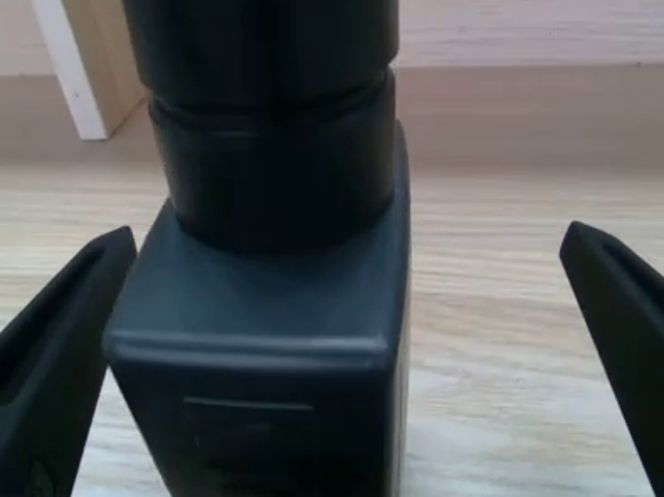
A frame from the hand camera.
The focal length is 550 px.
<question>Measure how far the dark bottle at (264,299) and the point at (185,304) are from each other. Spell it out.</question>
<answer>one centimetre</answer>
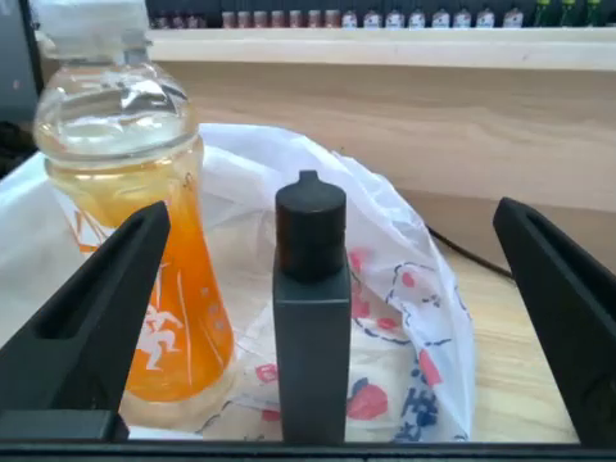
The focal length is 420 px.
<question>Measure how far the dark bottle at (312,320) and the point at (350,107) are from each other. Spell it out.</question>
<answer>thirty-four centimetres</answer>
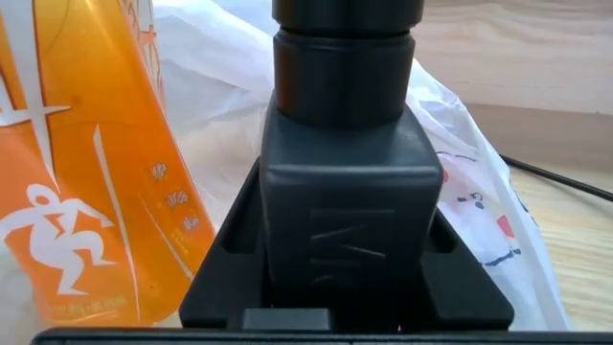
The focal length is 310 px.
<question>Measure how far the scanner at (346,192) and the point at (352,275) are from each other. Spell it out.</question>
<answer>two centimetres</answer>
